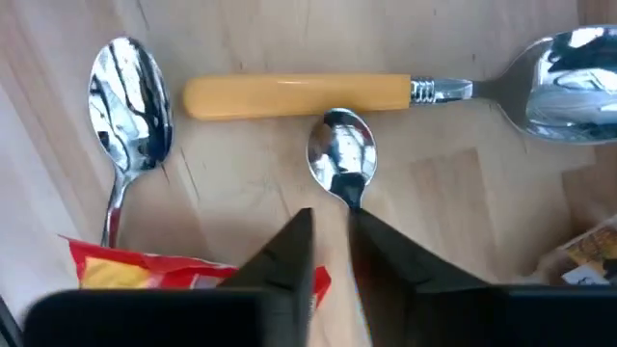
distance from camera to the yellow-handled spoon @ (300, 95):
130 millimeters
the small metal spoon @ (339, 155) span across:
30 millimeters
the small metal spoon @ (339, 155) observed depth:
122 millimeters
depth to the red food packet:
141 millimeters
